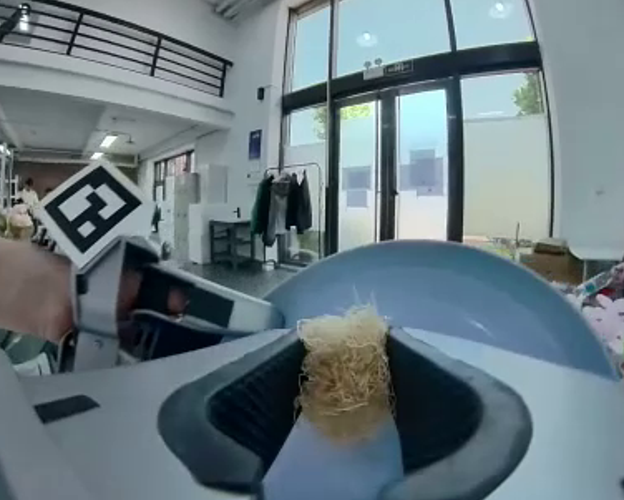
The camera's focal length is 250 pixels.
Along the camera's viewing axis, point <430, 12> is 192 cm out.
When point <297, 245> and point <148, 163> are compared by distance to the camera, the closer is point <297, 245>.
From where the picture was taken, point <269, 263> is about 383 cm away.
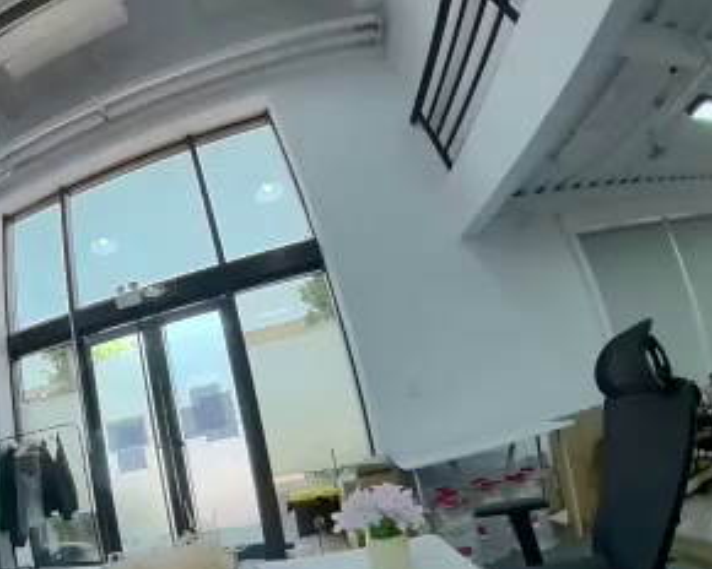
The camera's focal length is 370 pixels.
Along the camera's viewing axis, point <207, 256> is 346 cm out.
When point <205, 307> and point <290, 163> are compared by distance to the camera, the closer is point <205, 307>.
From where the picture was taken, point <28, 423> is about 248 cm away.
